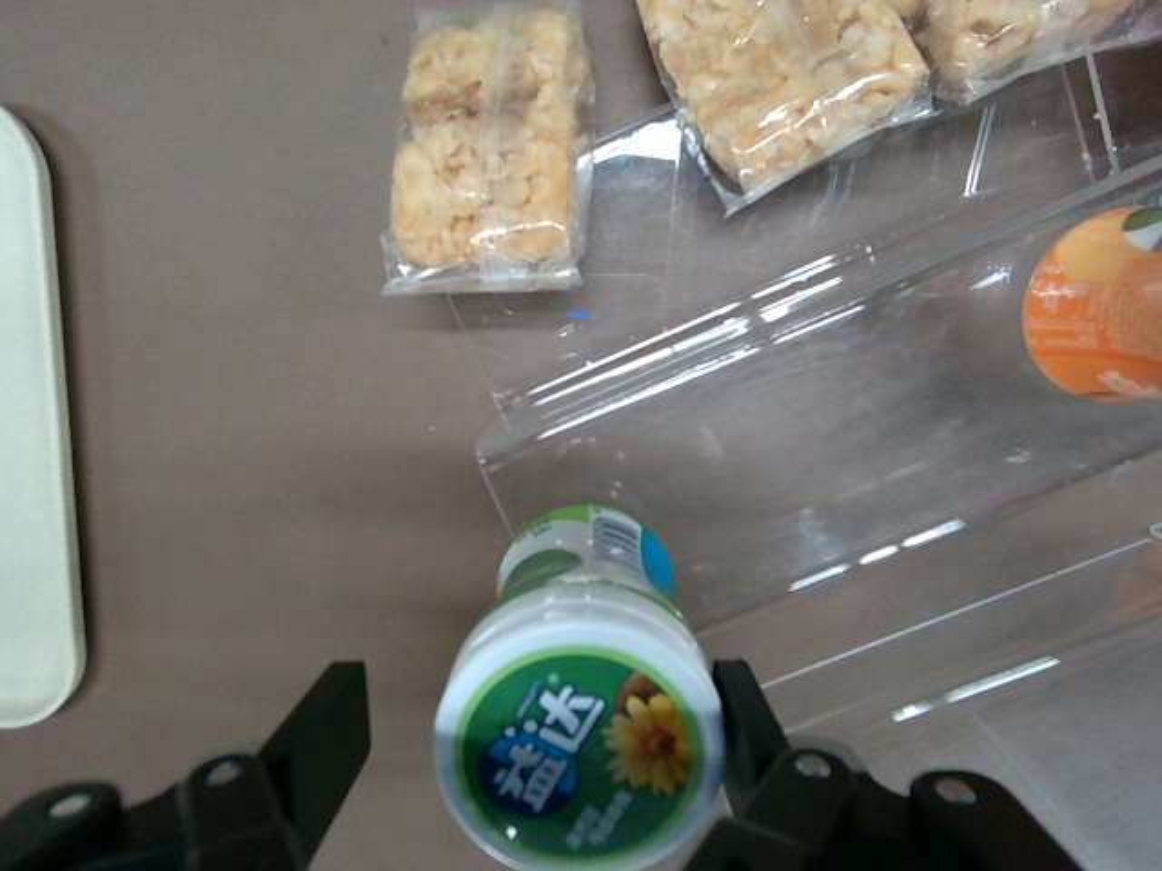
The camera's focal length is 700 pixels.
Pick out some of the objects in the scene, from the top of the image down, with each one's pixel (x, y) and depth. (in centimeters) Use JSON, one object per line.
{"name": "wrapped rice cracker snack", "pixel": [765, 91], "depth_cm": 22.8}
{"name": "wrapped rice cracker snack", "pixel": [492, 178], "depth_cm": 22.5}
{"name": "clear plastic container", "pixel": [848, 447], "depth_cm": 28.8}
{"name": "white plastic tray", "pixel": [42, 650], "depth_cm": 30.7}

